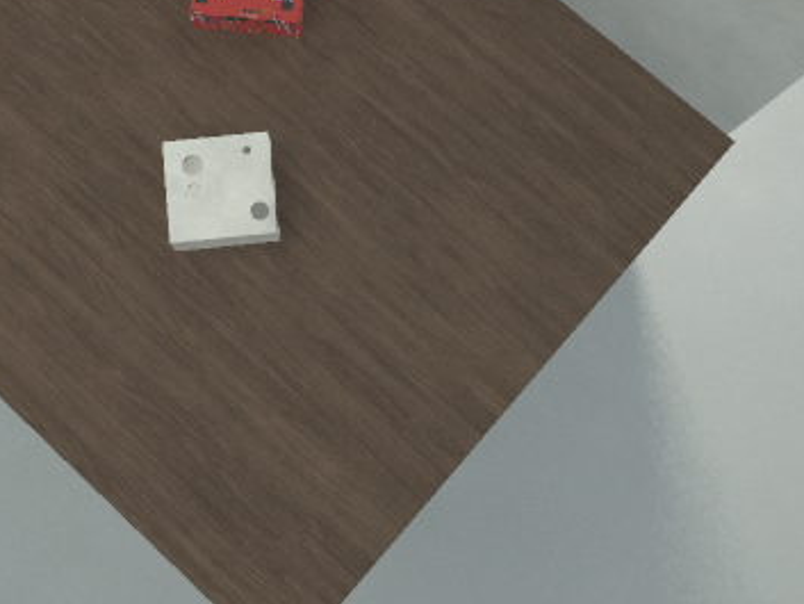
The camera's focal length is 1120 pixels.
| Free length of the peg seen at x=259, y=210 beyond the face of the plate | 8 millimeters |
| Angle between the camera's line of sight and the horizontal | 82° |
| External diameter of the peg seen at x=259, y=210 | 18 millimeters |
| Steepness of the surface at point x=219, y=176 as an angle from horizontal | 0° |
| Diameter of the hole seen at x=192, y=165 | 22 millimeters |
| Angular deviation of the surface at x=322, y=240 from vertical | 90° |
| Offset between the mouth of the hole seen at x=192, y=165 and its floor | 11 millimeters |
